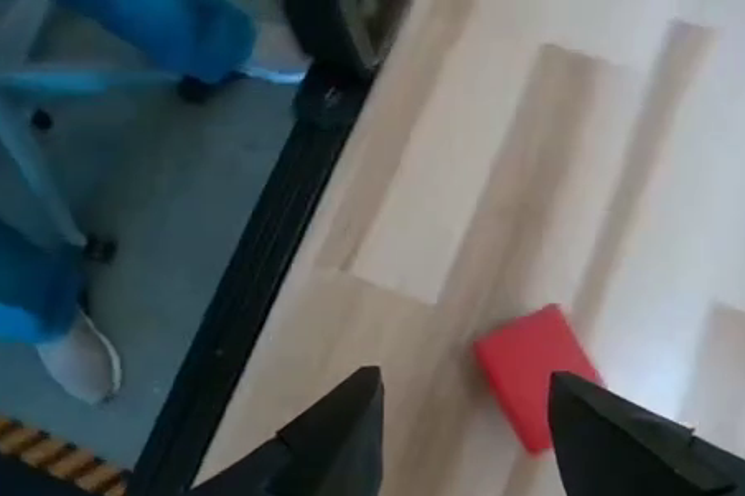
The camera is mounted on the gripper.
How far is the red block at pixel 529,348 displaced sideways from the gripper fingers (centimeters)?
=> right 2.4
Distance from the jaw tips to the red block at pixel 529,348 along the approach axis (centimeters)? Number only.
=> 5.3
